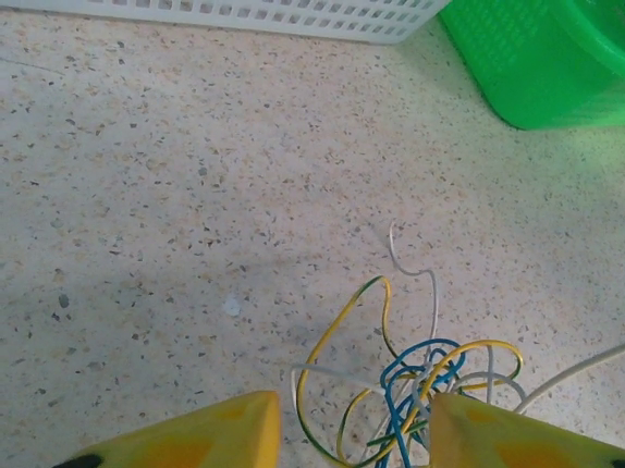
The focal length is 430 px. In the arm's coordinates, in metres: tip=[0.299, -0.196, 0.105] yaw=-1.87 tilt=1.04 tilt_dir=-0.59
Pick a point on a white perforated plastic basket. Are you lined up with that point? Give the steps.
White perforated plastic basket: at (364, 21)
Going straight down, the gripper lands at: (251, 448)
Gap right in the image ~ 0.033 m
Gap up in the image ~ 0.253 m
Image right, in the arm's axes = (cos(yaw), sin(yaw)) = (cos(-1.87), sin(-1.87)) = (-0.295, -0.956)
Image up, in the arm's axes = (-sin(yaw), cos(yaw)) = (0.956, -0.295)
Move = gap right * image right + gap up * image up = 0.033 * (-0.295, -0.956) + 0.253 * (0.956, -0.295) = (0.232, -0.106) m
Goal = tip + move = (0.299, -0.196) + (0.232, -0.106) = (0.531, -0.302) m
Length of the move = sqrt(0.232**2 + (-0.106)**2) = 0.255 m
Lined up (within 0.02 m)? 0.255 >= 0.02, so no
